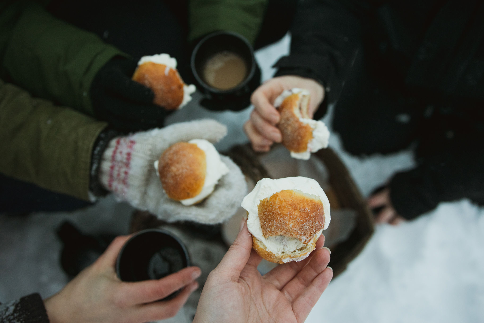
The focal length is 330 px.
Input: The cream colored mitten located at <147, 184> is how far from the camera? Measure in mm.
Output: From the lens, the cream colored mitten located at <147, 184> is about 428 mm away.
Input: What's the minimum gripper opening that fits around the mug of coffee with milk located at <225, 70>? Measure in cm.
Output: The mug of coffee with milk located at <225, 70> has a width of 8.2 cm.
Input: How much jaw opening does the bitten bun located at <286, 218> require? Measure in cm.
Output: To grasp the bitten bun located at <286, 218>, the gripper must open about 8.2 cm.
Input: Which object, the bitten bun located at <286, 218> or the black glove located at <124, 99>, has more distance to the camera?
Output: Of the two, the bitten bun located at <286, 218> and the black glove located at <124, 99>, the farther is the black glove.
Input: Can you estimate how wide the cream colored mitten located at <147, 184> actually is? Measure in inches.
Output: To grasp the cream colored mitten located at <147, 184>, the gripper must open about 4.7 in.
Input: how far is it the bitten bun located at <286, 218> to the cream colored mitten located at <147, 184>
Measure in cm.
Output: The cream colored mitten located at <147, 184> lies at a distance from the bitten bun located at <286, 218> of about 20.7 cm.
